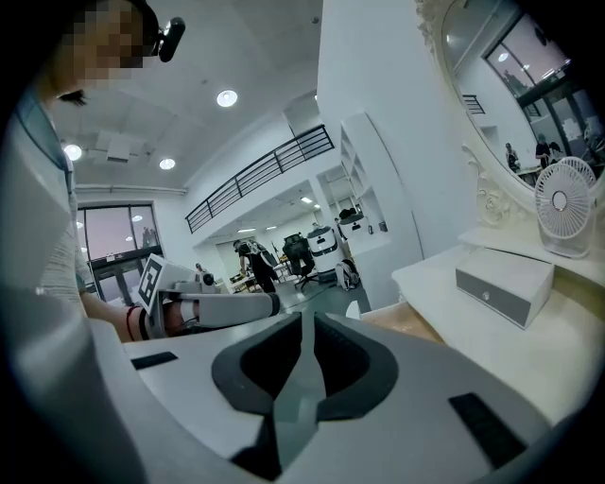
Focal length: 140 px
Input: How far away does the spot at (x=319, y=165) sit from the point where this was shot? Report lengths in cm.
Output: 323.6 centimeters.
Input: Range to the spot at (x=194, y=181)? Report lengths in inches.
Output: 178.4 inches.
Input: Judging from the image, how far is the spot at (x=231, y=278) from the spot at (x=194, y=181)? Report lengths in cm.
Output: 425.5 centimeters.
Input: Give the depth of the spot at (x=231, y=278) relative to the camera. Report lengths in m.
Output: 5.643 meters.
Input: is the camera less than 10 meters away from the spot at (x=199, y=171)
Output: Yes.
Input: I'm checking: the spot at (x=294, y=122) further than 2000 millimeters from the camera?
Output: Yes.
